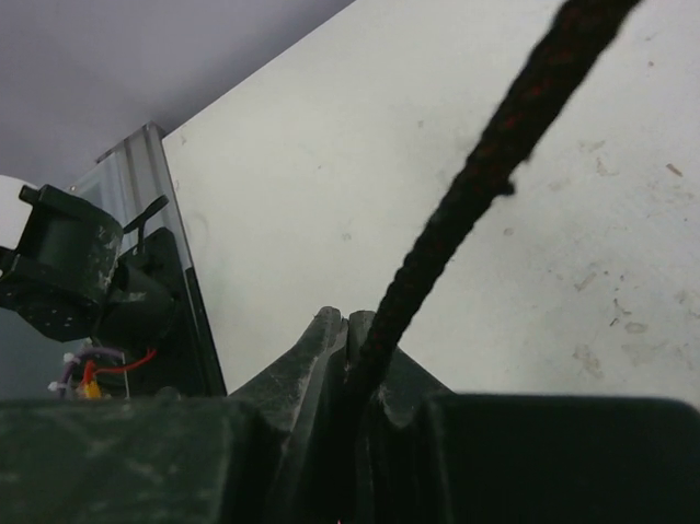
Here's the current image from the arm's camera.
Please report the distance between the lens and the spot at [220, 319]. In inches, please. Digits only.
15.8
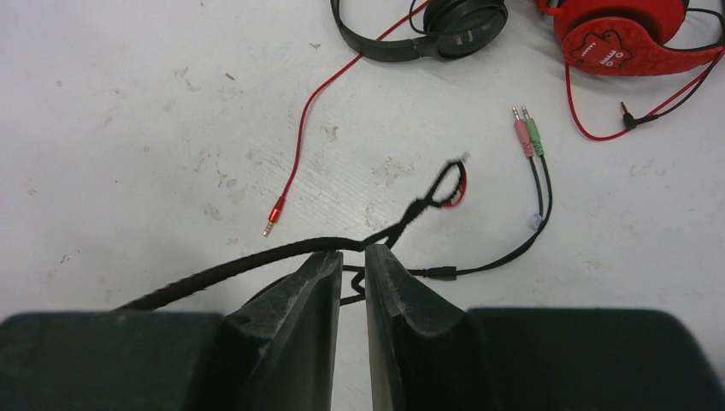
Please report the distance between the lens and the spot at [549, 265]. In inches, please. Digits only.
12.1
